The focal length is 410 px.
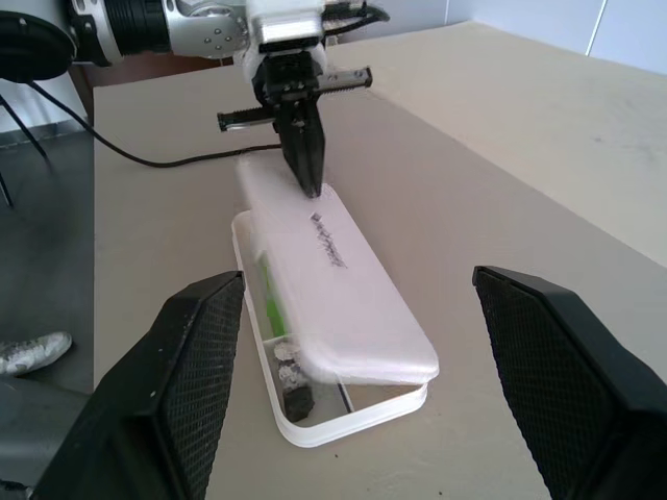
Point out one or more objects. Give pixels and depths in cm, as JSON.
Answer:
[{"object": "tiny dark block", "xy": [297, 401], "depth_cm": 21.9}]

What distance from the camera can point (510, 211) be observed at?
1.165 feet

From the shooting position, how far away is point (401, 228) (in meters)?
0.34

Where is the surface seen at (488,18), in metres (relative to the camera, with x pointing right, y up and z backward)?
(0.316, 0.461, -0.814)

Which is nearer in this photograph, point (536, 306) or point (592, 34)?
point (536, 306)

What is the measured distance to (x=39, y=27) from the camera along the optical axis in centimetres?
26.7

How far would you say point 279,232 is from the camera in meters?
0.27

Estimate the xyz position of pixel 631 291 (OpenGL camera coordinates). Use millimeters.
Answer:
(207, -29, -281)

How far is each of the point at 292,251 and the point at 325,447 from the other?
0.376ft

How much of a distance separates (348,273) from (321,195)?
0.08 metres

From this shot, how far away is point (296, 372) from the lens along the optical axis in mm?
231

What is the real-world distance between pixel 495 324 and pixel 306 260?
17.1cm

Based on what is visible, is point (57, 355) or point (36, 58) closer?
point (36, 58)

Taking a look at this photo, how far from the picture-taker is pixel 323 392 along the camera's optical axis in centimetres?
23.1

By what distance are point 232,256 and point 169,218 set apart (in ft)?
0.29

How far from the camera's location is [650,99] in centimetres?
51.9

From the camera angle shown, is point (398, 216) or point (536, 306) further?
point (398, 216)

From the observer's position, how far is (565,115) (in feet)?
1.64
